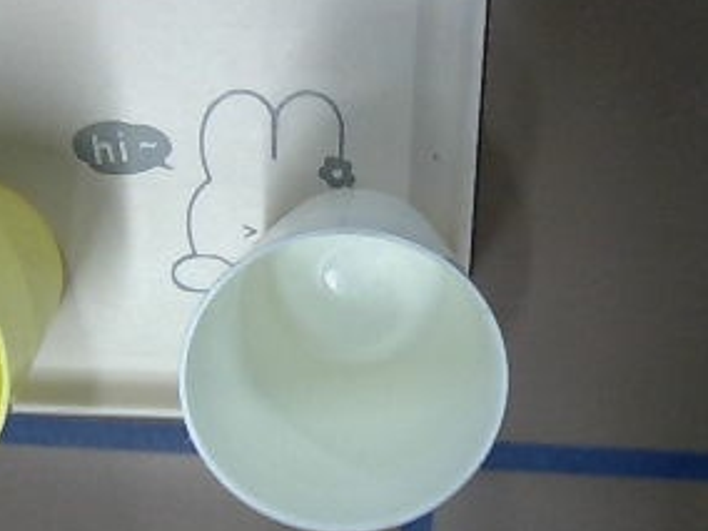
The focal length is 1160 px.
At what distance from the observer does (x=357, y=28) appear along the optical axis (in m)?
0.330

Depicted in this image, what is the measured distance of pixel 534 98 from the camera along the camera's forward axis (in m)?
0.336

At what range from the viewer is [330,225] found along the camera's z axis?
0.912 ft

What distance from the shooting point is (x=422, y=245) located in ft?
0.869

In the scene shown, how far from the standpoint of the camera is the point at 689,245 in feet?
1.139

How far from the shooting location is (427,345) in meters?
0.345

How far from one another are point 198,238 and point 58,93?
58 mm

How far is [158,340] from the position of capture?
36.1 centimetres

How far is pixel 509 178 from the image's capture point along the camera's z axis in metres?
0.343

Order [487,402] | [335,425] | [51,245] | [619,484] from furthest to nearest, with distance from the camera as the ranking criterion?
1. [619,484]
2. [51,245]
3. [335,425]
4. [487,402]

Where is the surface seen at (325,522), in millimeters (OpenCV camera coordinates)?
(-7, 63, 286)

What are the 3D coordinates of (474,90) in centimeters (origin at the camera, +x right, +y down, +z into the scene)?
(3.5, -5.0, 32.8)

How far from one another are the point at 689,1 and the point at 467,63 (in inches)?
2.60

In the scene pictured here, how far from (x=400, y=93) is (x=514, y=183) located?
0.144 feet

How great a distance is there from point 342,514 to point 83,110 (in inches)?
5.56

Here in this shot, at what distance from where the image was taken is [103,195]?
0.348 meters

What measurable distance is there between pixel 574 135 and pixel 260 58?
9.5 centimetres

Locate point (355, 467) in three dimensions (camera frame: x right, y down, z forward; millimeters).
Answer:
(0, 53, 303)

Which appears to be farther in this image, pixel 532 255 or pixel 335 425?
pixel 532 255

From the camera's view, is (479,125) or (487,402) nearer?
(487,402)

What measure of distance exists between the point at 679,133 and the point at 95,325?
0.186m

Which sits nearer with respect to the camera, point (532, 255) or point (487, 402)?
point (487, 402)

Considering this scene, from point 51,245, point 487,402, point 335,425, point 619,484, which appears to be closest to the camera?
point 487,402
